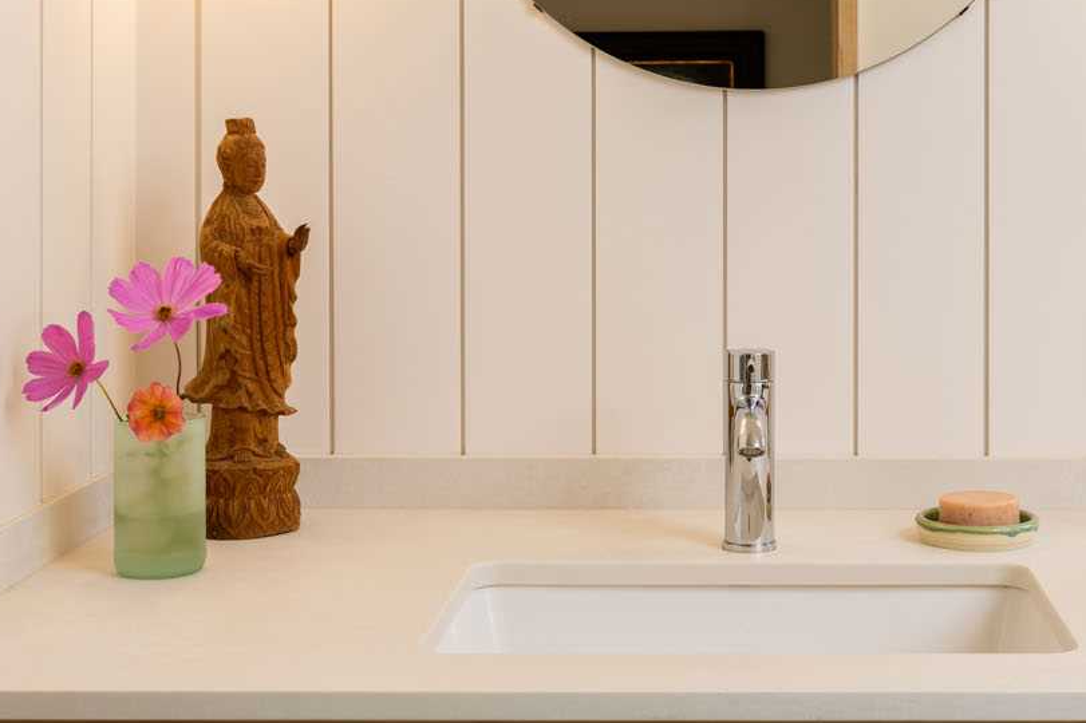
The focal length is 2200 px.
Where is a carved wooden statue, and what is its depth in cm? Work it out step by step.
Position in the image: (249, 348)
Opposite edges: (244, 122), (249, 538)
Size in the image = √((249 - 244)² + (538 - 122)²) = 416 px
Real size ≈ 38.2 cm
Distance = focal length · real size / size in the image = 2200 · 38.2 / 416 = 202.0 cm
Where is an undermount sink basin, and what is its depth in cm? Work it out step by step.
Position in the image: (746, 615)
Opposite edges: (442, 615), (1065, 625)
Size in the image = √((1065 - 442)² + (625 - 615)²) = 623 px
Real size ≈ 54.5 cm
Distance = focal length · real size / size in the image = 2200 · 54.5 / 623 = 192.5 cm
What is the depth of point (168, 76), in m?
2.178
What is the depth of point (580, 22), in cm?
216.7
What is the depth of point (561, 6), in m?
2.167
